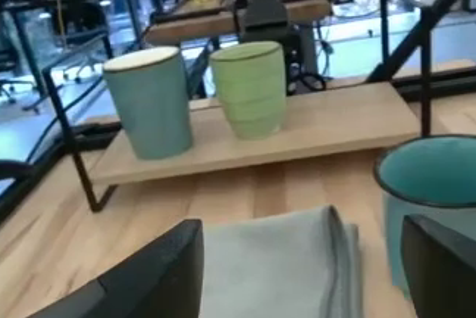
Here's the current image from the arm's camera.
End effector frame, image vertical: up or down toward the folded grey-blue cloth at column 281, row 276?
down
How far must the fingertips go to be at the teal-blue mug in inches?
around 12.4 inches
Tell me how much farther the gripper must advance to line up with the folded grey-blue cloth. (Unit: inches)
around 9.3 inches
